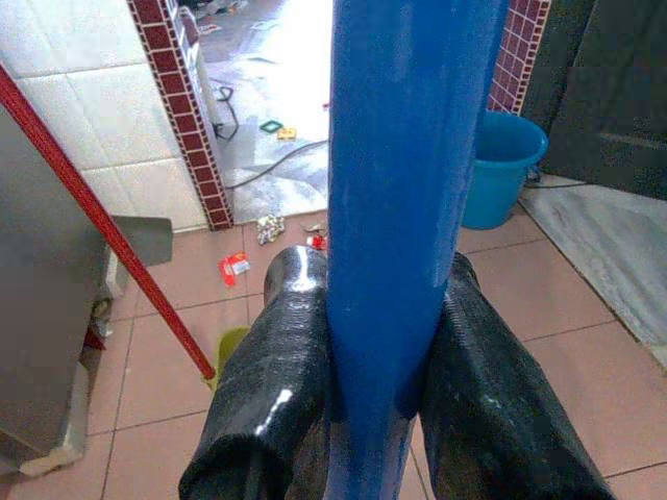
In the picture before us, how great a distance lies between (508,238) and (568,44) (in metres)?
0.516

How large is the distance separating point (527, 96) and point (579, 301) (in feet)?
1.894

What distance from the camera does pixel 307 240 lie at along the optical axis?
1.190 meters

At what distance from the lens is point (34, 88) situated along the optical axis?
0.922 meters

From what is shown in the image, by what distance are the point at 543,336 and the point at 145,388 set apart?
88.8 cm

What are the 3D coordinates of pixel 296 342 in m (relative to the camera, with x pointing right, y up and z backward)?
(-0.006, -0.013, -0.062)

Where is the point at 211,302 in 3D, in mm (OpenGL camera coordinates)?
(-312, -129, -1054)

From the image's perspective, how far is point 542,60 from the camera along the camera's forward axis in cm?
109.9

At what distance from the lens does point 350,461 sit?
0.086 meters

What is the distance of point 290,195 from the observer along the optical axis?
133.8 centimetres

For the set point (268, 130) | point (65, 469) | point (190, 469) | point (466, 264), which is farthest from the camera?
point (268, 130)

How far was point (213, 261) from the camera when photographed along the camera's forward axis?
115.0 centimetres

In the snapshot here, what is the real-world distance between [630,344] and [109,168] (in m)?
1.301

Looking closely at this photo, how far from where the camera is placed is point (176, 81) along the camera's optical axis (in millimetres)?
963

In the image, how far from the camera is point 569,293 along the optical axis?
1027 millimetres

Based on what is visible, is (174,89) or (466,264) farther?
(174,89)

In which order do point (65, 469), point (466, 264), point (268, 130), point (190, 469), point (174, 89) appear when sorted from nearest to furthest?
point (190, 469) → point (466, 264) → point (65, 469) → point (174, 89) → point (268, 130)

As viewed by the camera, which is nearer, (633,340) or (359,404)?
(359,404)

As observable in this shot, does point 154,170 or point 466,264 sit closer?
point 466,264

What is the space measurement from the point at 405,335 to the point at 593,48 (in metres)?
1.296

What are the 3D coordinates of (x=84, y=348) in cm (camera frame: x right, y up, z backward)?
(-58.7, -22.8, -98.4)

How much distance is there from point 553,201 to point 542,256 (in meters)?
0.244

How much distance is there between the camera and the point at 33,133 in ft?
1.500
